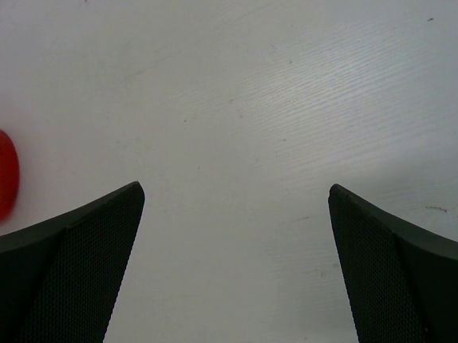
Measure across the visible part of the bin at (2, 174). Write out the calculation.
Real size ≈ 15.0 cm
Edge pixels: (6, 134), (6, 219)
Apparent size = 219 − 134 = 85 px
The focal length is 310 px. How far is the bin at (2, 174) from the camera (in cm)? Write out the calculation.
Depth = focal length × real size ÷ apparent size = 310 × 15.0 ÷ 85 = 54.7 cm
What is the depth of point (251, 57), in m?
0.34
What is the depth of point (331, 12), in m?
0.30
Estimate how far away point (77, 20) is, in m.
0.47
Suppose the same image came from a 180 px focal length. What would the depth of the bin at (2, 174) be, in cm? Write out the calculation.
Depth = focal length × real size ÷ apparent size = 180 × 15.0 ÷ 85 = 31.8 cm
